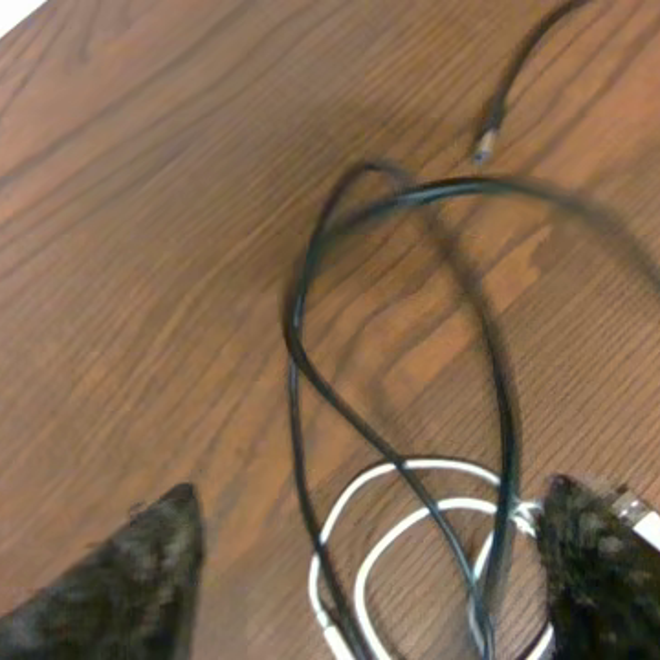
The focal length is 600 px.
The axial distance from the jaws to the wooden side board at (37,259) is 250 mm.
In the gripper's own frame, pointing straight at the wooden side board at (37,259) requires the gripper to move down.
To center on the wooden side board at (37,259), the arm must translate left.
